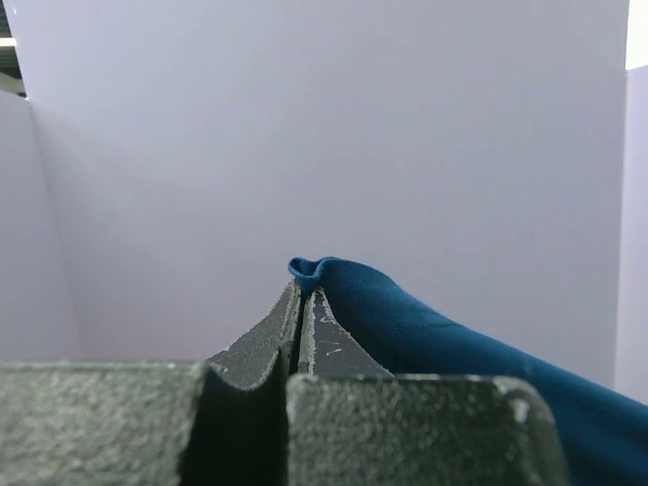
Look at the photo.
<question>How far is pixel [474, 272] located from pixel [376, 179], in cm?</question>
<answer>30.9 centimetres</answer>
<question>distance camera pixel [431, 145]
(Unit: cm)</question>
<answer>88.4 centimetres</answer>
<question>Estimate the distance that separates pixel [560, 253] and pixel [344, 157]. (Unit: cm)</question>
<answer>55.4 centimetres</answer>
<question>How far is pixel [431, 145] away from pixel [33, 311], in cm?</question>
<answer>81.1 centimetres</answer>
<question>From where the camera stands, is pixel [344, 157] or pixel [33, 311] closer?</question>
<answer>Pixel [33, 311]</answer>
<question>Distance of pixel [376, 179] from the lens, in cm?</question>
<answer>87.9 centimetres</answer>
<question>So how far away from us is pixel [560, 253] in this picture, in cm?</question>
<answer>96.9 centimetres</answer>
